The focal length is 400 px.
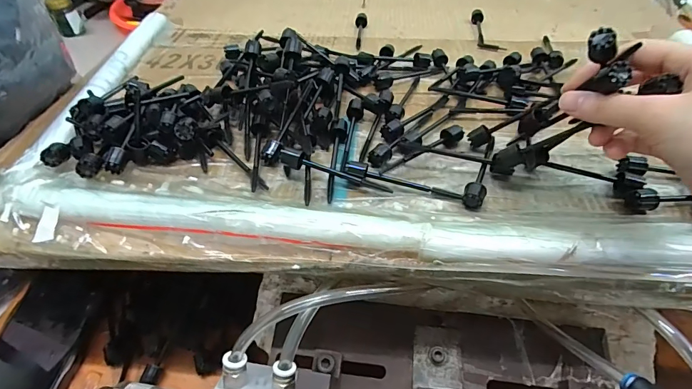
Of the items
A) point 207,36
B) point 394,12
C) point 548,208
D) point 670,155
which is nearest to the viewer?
point 670,155

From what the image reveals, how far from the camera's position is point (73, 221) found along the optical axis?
0.277 metres

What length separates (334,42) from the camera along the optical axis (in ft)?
1.577

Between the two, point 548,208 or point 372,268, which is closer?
point 372,268

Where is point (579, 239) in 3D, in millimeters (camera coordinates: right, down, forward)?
(143, 28, 245)

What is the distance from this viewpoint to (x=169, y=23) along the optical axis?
50.7cm

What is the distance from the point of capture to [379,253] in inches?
9.86

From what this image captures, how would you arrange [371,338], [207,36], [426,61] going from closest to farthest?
[371,338], [426,61], [207,36]

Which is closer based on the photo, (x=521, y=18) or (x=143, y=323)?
(x=143, y=323)

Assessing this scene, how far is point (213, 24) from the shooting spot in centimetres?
52.6

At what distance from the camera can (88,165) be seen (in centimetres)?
29.1

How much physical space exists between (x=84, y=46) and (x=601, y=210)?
0.958m

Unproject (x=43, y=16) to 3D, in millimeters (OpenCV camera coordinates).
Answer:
(-287, -169, 387)

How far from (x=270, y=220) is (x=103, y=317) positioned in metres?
0.236

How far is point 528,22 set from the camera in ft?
1.694

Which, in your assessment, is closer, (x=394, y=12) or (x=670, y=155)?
(x=670, y=155)

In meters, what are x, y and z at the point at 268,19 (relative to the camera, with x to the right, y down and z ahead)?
(-0.101, -0.229, 0.528)

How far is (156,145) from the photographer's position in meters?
0.317

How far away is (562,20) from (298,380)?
53.3 cm

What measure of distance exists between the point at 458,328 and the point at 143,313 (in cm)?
28.0

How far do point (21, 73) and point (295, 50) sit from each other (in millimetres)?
239

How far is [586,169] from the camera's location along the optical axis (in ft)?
1.020

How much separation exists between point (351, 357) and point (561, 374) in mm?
151
